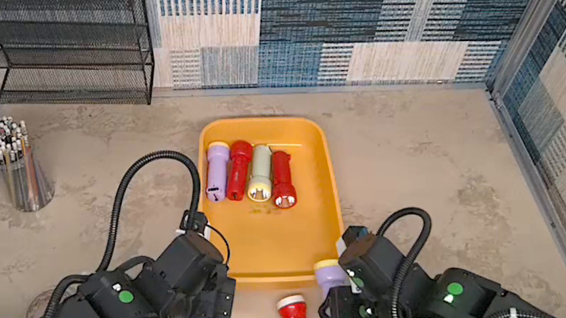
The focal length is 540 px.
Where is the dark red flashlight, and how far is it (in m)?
(241, 152), 1.071 m
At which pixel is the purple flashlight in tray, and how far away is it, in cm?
(218, 188), 101.3 cm
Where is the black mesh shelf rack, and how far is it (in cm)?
(44, 25), 111.4 cm
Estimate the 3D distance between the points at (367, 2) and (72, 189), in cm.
70.8
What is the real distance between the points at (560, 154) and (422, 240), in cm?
60.8
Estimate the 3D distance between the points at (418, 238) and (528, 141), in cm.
69.1
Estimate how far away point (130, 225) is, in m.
1.013
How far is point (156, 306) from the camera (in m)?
0.598
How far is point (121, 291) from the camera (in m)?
0.569
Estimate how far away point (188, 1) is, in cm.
108.6
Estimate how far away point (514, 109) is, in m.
1.206
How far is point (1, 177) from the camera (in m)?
0.956
